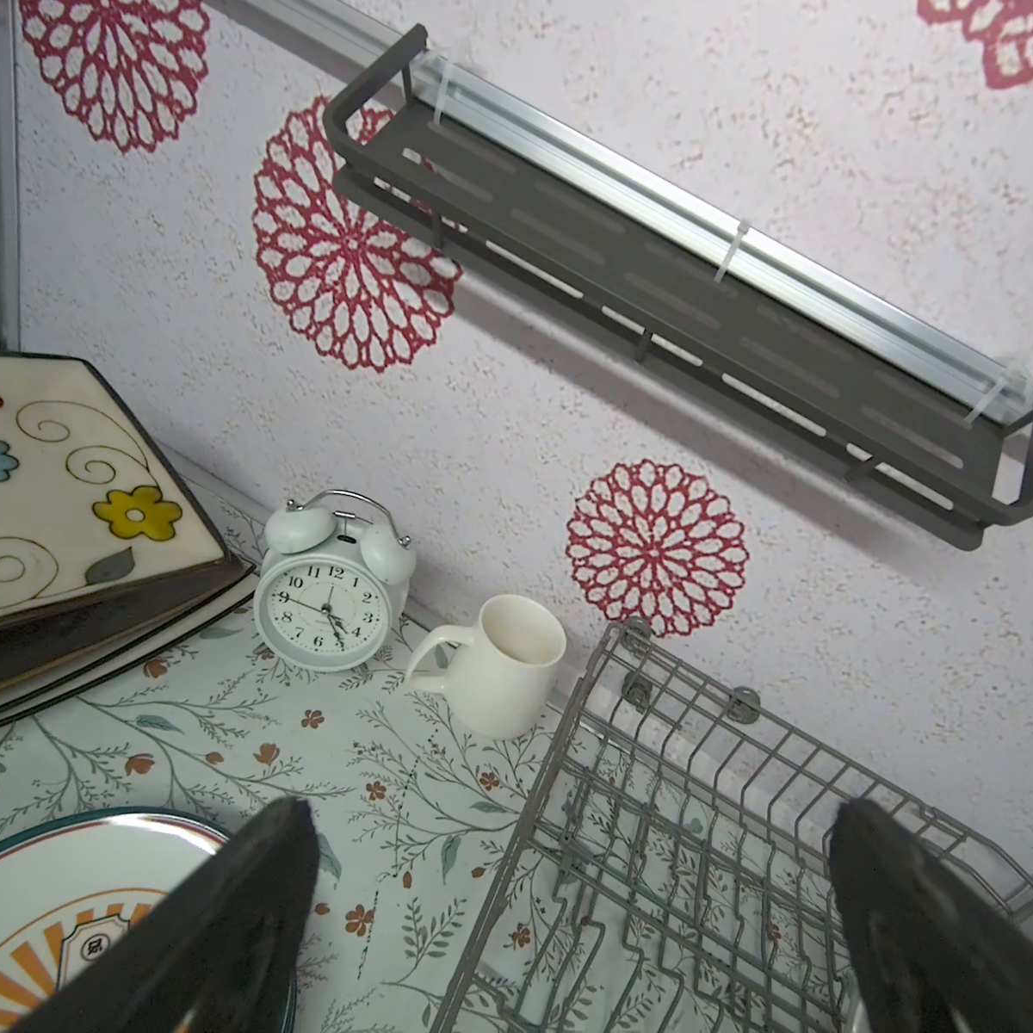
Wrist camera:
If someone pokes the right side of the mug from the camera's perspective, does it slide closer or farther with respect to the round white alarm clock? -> Closer.
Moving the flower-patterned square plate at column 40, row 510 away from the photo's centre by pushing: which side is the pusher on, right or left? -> Right.
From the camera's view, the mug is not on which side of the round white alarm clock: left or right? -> Left.
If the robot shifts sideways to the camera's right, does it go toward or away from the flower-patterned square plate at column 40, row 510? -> Away from.
